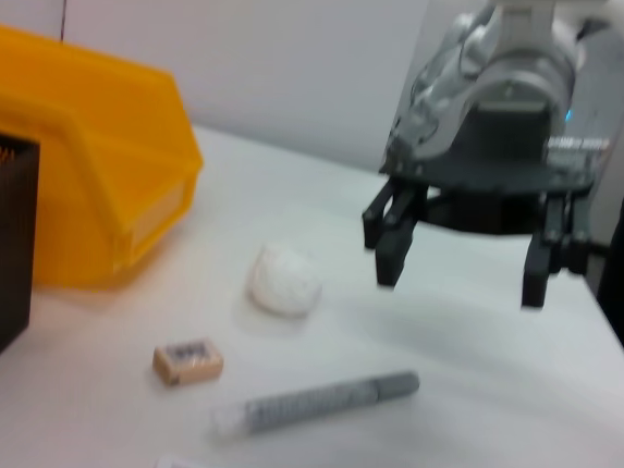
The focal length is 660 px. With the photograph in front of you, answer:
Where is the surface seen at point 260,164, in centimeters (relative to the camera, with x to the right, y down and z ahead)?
(-5.6, -7.6, 72.5)

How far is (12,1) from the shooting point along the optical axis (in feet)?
2.439

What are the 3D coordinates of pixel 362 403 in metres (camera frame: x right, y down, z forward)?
(0.028, 0.096, 0.376)

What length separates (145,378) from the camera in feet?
1.192

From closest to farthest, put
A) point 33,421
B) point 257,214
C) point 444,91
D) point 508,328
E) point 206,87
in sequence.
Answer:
point 33,421 < point 508,328 < point 257,214 < point 206,87 < point 444,91

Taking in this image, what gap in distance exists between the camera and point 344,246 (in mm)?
581

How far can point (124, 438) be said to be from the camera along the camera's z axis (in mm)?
320

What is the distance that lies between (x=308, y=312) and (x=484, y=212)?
0.164 meters

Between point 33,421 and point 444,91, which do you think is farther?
point 444,91

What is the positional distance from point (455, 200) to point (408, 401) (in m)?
0.128

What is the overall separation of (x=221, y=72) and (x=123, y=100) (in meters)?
0.327

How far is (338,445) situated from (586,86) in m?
1.838

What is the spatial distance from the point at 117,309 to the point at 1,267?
101mm

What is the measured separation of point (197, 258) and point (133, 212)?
0.110 m

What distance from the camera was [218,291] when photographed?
0.463 metres

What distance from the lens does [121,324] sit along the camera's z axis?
1.319 feet

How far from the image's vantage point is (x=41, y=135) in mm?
365

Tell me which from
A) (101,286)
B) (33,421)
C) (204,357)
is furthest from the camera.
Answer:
(101,286)

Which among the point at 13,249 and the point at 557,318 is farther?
the point at 557,318

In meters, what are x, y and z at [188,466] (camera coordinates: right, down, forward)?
(-0.055, 0.103, 0.297)

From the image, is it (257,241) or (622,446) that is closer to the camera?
(622,446)

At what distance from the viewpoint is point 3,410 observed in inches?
12.53

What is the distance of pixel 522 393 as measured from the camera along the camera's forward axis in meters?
0.437
